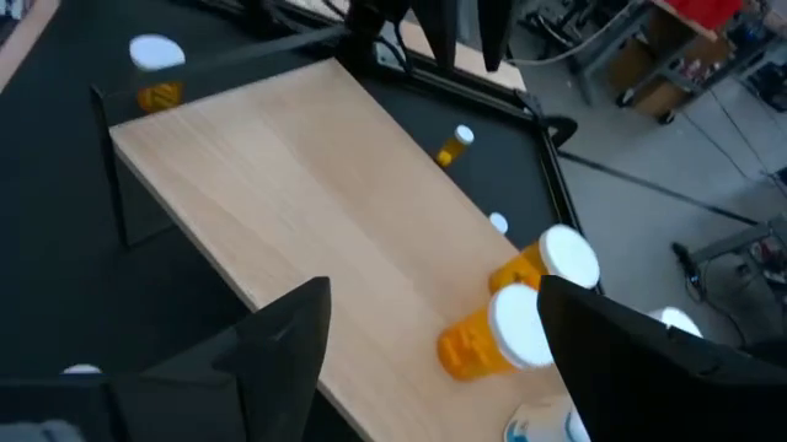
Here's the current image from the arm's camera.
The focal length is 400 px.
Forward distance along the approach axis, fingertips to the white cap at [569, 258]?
0.138 m
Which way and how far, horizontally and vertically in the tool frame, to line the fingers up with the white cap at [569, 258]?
0.103 m right, then 0.056 m down
